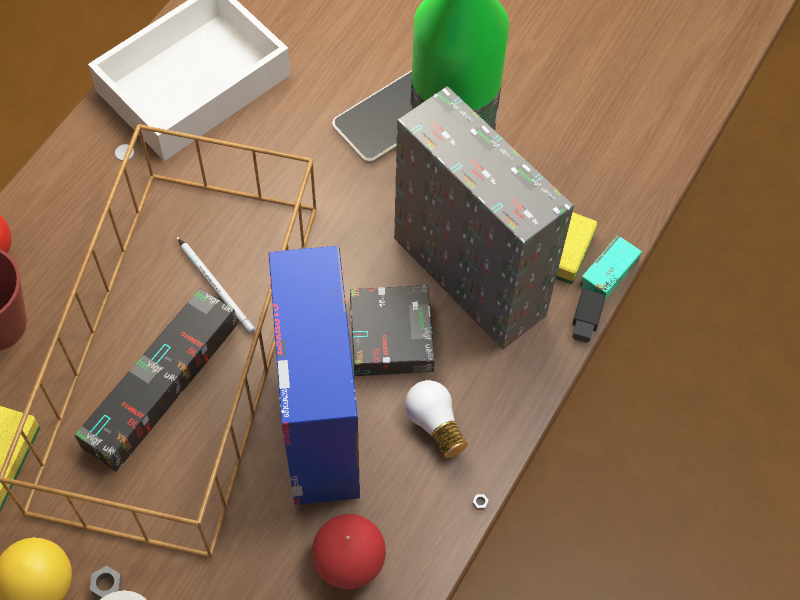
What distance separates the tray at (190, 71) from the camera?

1.46 meters

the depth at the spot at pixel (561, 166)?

1.41 meters

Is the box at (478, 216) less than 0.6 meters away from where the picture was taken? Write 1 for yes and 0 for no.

0

